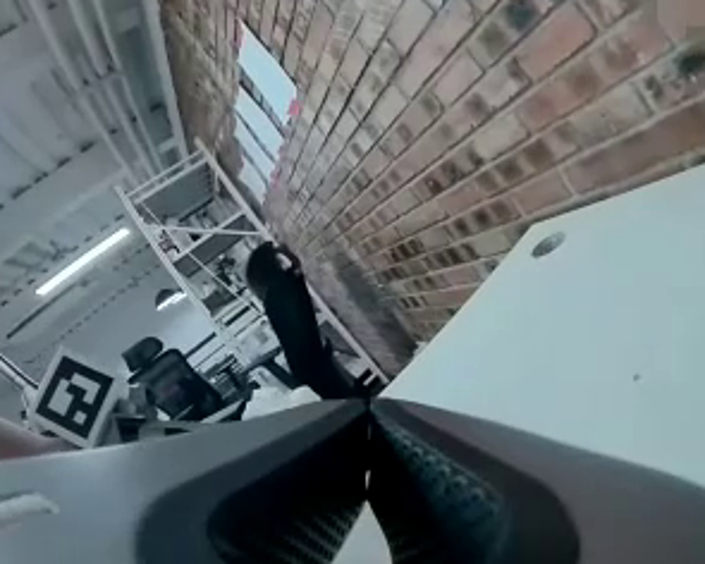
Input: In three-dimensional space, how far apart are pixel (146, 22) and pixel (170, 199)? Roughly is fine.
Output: 118 cm
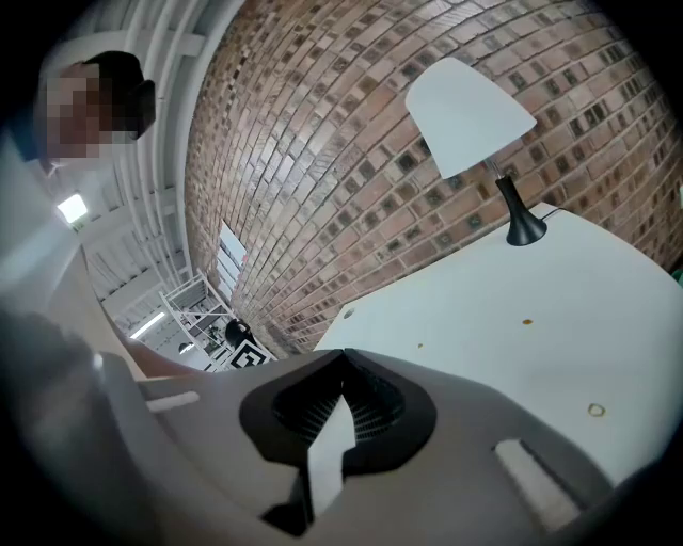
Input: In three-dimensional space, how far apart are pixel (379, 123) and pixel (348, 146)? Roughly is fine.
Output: 11 cm
